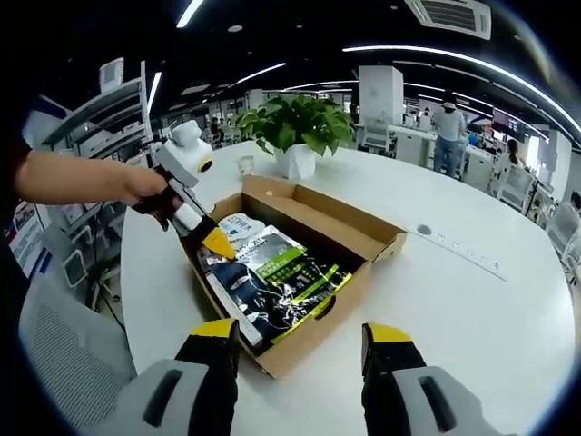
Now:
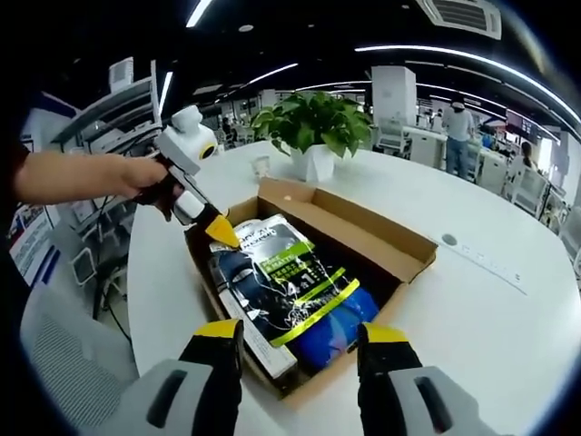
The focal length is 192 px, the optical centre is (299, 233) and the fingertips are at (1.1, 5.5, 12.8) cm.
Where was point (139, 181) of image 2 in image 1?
[140, 190]
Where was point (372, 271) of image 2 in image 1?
[345, 255]
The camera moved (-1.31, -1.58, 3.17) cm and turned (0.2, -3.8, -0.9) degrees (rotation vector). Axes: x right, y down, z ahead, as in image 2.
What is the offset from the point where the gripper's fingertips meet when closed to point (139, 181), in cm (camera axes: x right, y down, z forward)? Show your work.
Match in image 1: (140, 190)
Lens distortion: too large to triangulate
Depth by eye ~ 17.5 cm
Right of the camera ~ -20.6 cm
Down from the camera ~ -6.7 cm
Offset = (right, down, depth) - fingertips = (-20.6, -6.7, 17.5) - (1.1, 5.5, 12.8) = (-21.7, -12.2, 4.7) cm
Between the fingers? no
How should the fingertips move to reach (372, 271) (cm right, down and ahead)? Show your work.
Match in image 1: (345, 255)
Lens distortion: too large to triangulate
Depth by eye ~ 19.3 cm
Right of the camera ~ 7.8 cm
Down from the camera ~ 4.0 cm
Offset = (right, down, depth) - fingertips = (7.8, 4.0, 19.3) - (1.1, 5.5, 12.8) = (6.7, -1.5, 6.5) cm
Between the fingers? no
